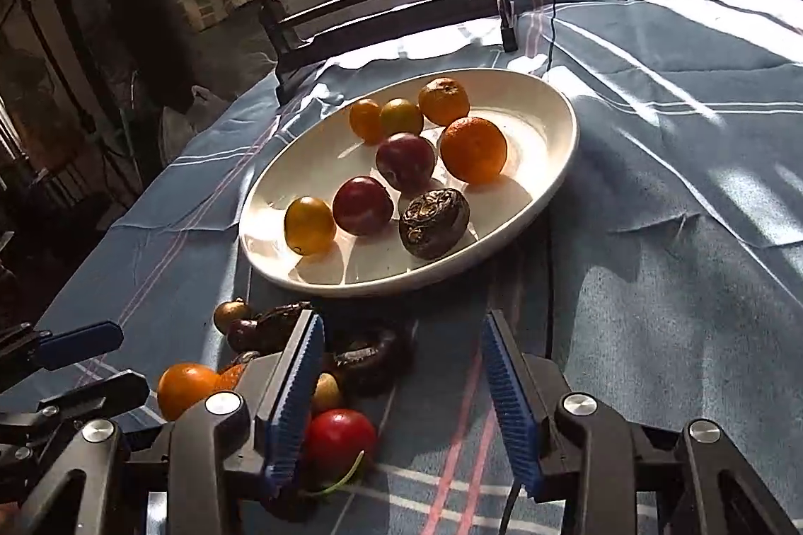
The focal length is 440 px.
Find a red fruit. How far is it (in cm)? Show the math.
Location: (407, 159)
Edges: (377, 152), (432, 171)
Size in the image = √((432 − 377)² + (171 − 152)²) = 58 px
Physical size ≈ 4.0 cm
Distance = focal length × physical size / size in the image = 440 × 4.0 / 58 = 30.3 cm
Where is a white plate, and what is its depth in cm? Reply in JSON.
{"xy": [536, 120], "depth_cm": 31.2}
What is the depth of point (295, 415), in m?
0.09
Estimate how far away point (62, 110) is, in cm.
181.5
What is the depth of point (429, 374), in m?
0.20
